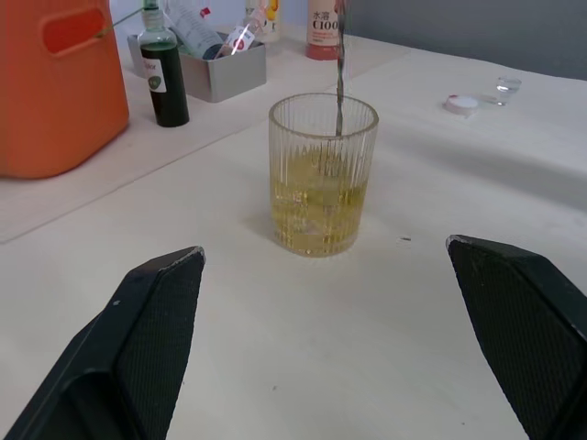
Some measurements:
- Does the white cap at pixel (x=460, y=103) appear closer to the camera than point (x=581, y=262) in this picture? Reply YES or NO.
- NO
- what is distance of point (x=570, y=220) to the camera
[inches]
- 11.4 in
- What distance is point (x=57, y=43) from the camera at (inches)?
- 11.6 in
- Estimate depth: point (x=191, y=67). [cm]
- 45.0 cm
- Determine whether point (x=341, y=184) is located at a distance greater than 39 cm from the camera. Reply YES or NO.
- NO
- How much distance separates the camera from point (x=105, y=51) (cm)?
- 33.7 cm
